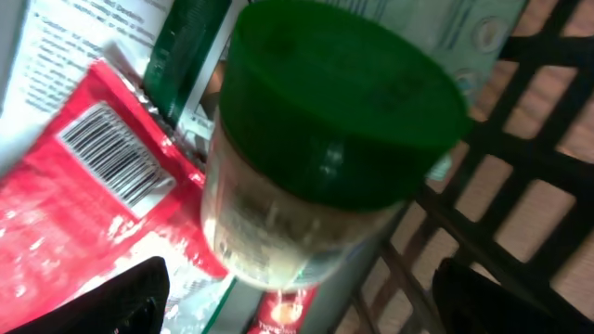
[request] Gripper aimed at the red foil packet at [102, 186], within 4.7 cm?
[reply] no
[request] wrist cam: the printed barcode at [97, 137] above or below the jaws' center line, how far
Use a full sentence.
[reply] The gripper's vertical error to the printed barcode at [97, 137], expressed in its own frame, is 3.2 cm up.
[request] How far is the green lid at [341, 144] from my fingertips? Use a full sentence.
[reply] The green lid is located 5.1 cm from the end effector's fingertips.
